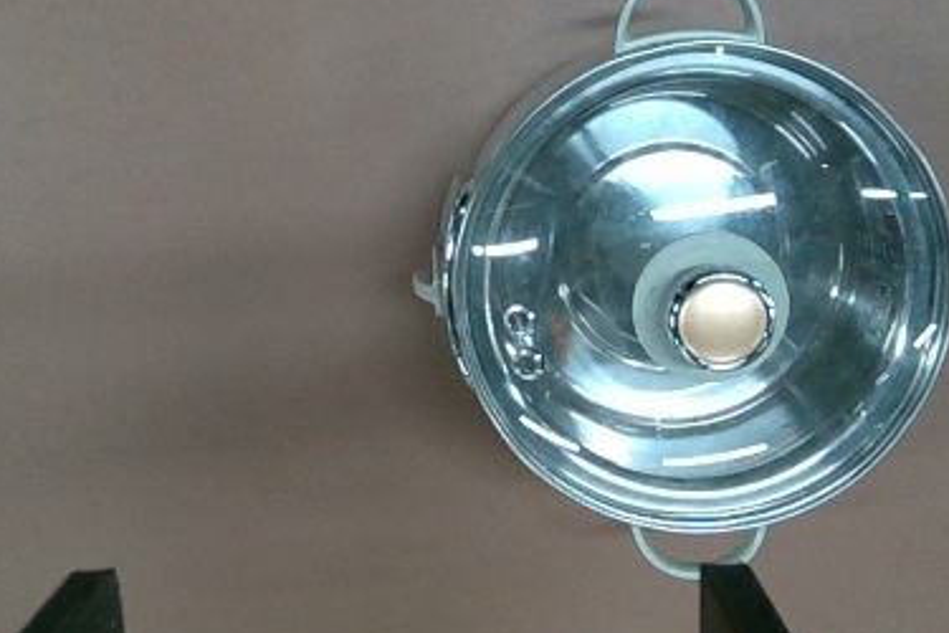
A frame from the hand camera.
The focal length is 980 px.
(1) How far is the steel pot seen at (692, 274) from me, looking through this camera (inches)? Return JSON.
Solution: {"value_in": 16.9}
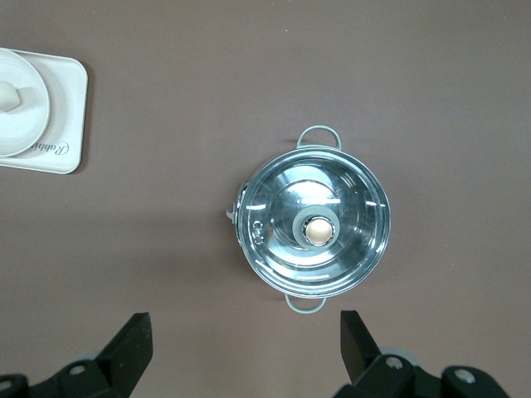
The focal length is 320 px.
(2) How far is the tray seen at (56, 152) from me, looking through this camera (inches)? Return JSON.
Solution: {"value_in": 24.4}
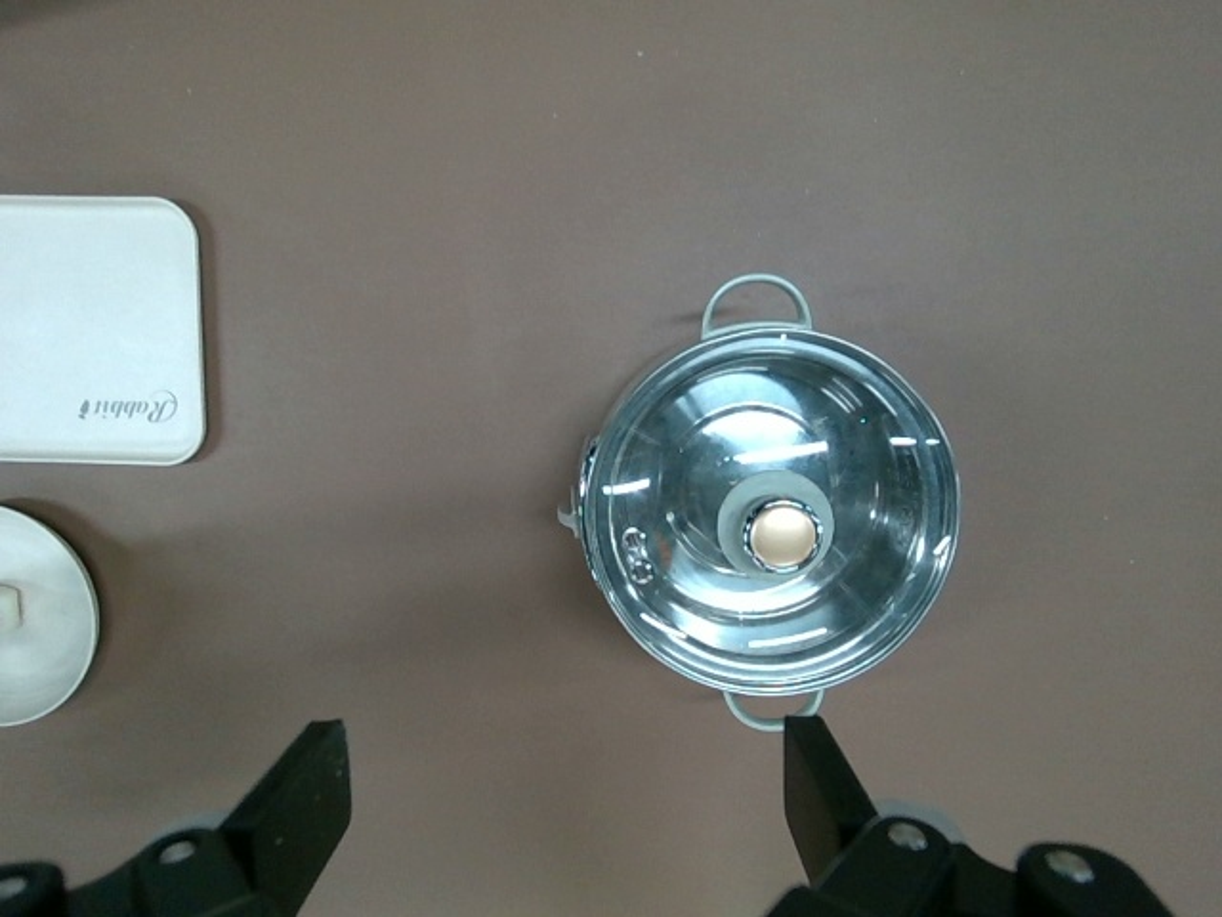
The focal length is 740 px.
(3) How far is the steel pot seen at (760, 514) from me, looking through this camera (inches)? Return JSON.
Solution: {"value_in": 17.0}
